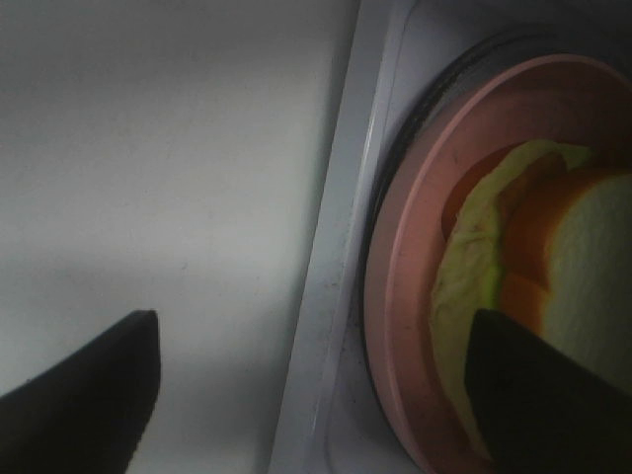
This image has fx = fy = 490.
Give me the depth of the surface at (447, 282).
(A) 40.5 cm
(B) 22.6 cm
B
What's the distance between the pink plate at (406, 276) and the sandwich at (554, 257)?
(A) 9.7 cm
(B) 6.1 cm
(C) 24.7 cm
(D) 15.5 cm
B
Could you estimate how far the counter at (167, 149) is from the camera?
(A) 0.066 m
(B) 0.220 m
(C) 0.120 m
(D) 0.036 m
B
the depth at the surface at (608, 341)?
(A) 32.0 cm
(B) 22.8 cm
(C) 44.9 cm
B
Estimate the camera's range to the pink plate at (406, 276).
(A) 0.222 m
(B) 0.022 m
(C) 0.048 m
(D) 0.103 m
A
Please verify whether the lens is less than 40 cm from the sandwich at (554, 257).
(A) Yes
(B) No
A
